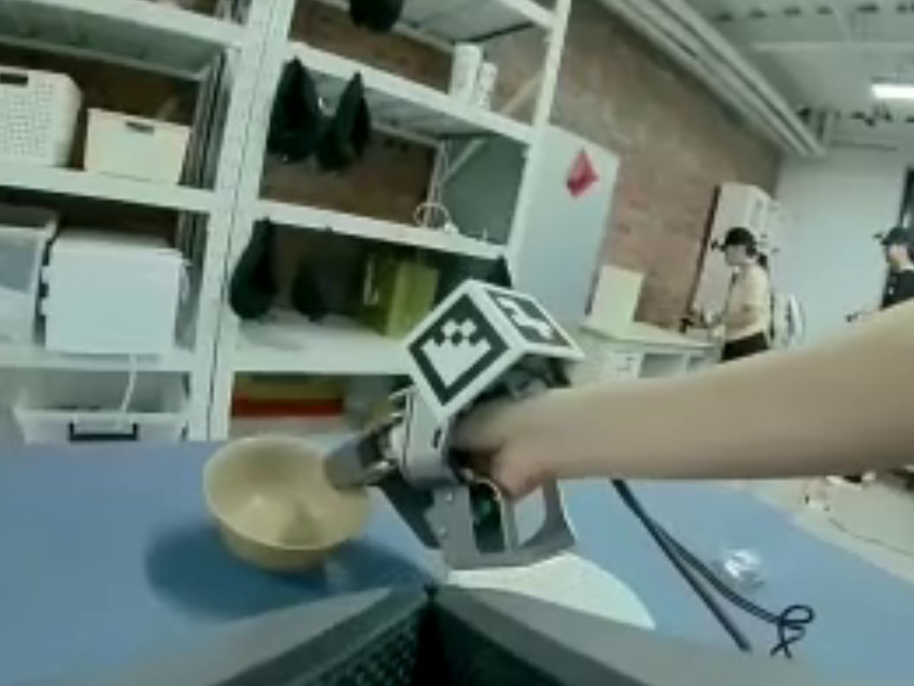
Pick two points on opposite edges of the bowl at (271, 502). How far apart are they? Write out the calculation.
Real size ≈ 11.0 cm
Edge pixels: (227, 449), (328, 551)
Apparent size = √((328 − 227)² + (551 − 449)²) = 144 px
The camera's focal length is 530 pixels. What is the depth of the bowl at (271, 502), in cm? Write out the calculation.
Depth = focal length × real size ÷ apparent size = 530 × 11.0 ÷ 144 = 40.5 cm
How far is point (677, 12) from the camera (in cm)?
234.7
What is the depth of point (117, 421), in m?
1.165
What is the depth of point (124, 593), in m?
0.286
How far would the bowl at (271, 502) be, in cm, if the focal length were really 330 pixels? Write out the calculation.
Depth = focal length × real size ÷ apparent size = 330 × 11.0 ÷ 144 = 25.2 cm
